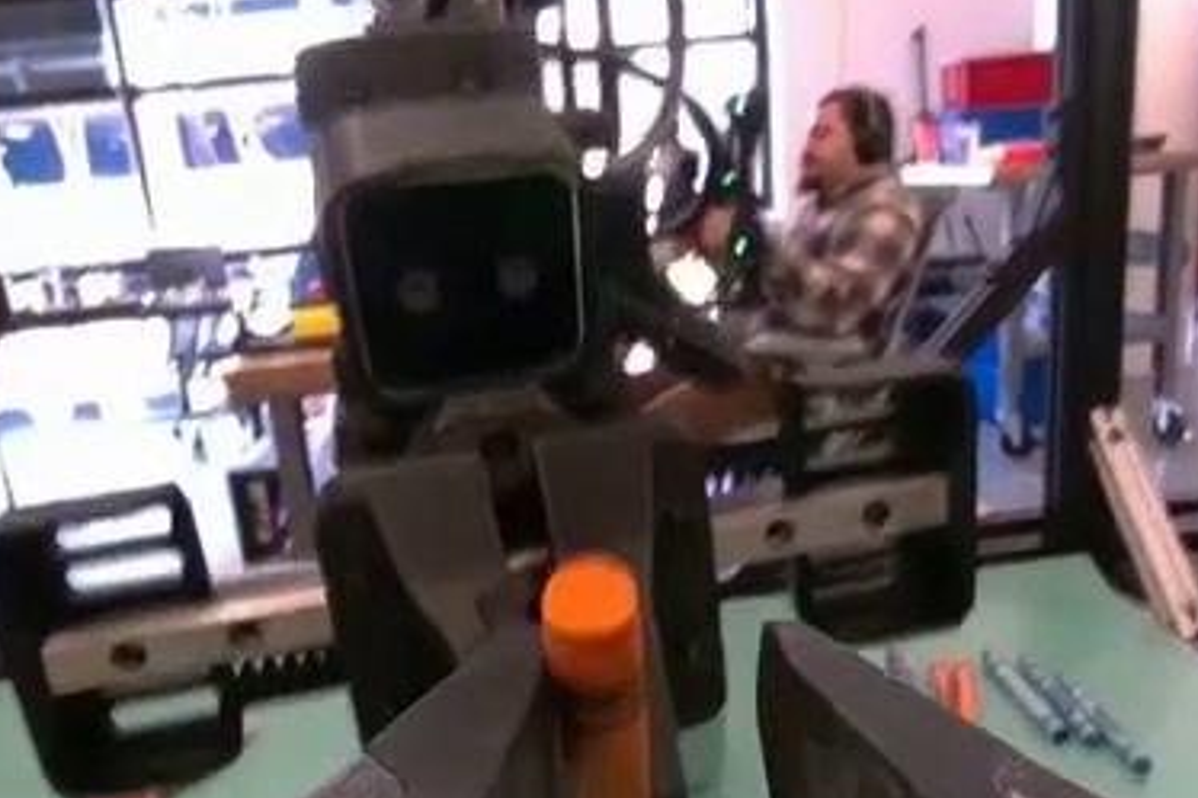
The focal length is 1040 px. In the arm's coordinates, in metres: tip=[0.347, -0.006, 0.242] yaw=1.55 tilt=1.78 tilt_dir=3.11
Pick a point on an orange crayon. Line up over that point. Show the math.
Orange crayon: at (590, 594)
Where the gripper would land: (663, 764)
Error right in the image ≈ -0.006 m
Error up in the image ≈ -0.013 m, after correcting for the viewing angle (in raw pixels, the point is above the landing spot)
Image right, in the arm's axes = (cos(yaw), sin(yaw)) = (cos(1.55), sin(1.55)) = (0.021, 1.000)
Image up, in the arm's axes = (-sin(yaw), cos(yaw)) = (-1.000, 0.021)
Move = error right × image right + error up × image up = -0.006 × (0.021, 1.000) + (-0.013) × (-1.000, 0.021) = (0.013, -0.006) m
Target = tip + move = (0.347, -0.006) + (0.013, -0.006) = (0.360, -0.012) m
Length of the move = √(0.013² + (-0.006)²) = 0.014 m
Lined up to begin with (within 0.02 m)? 0.014 < 0.02, so yes
